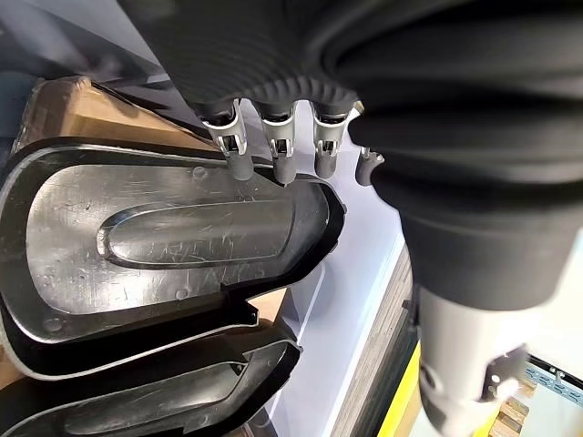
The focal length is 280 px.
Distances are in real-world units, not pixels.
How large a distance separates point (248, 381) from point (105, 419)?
164 millimetres

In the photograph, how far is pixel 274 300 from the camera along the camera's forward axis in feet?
1.202

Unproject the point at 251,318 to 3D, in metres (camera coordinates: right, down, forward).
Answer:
(-0.043, 0.078, 0.267)

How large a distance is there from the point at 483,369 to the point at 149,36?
10.8cm

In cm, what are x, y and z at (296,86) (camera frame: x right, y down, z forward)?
(0.0, -4.2, 8.1)

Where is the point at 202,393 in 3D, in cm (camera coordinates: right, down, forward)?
(-10.8, 18.1, 32.6)

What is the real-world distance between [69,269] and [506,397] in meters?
0.233

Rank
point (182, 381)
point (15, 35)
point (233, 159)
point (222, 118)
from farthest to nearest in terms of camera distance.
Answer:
point (182, 381) → point (15, 35) → point (233, 159) → point (222, 118)

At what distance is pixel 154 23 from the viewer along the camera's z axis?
6.4cm

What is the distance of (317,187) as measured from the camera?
0.342 meters

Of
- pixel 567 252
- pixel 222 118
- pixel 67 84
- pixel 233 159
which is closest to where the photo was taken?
pixel 567 252

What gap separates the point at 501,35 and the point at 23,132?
13.40 inches

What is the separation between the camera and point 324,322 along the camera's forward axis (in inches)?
15.76

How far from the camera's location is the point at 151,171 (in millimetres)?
202

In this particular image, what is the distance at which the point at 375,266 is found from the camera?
0.379m

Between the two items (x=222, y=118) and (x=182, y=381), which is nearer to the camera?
(x=222, y=118)

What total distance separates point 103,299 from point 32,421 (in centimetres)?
8.9

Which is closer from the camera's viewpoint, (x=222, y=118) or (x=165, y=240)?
(x=222, y=118)

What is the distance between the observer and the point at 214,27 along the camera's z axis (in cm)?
6.3

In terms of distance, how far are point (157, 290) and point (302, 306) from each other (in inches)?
8.78

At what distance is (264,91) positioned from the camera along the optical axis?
0.272ft

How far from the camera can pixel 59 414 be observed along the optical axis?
0.215 m
